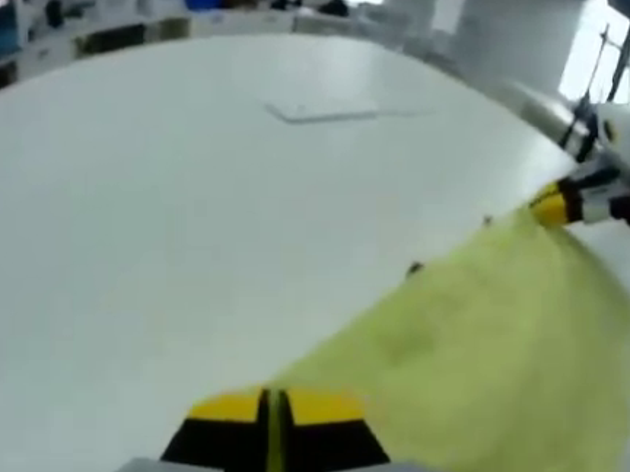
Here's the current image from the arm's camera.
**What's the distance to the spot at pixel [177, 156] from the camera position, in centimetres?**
23.1

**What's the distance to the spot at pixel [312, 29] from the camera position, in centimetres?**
226.2

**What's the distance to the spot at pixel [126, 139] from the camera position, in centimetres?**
24.2

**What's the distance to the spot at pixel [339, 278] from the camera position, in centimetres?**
17.2

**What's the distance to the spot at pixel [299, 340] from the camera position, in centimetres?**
14.1

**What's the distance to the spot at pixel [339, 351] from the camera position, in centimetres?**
13.3

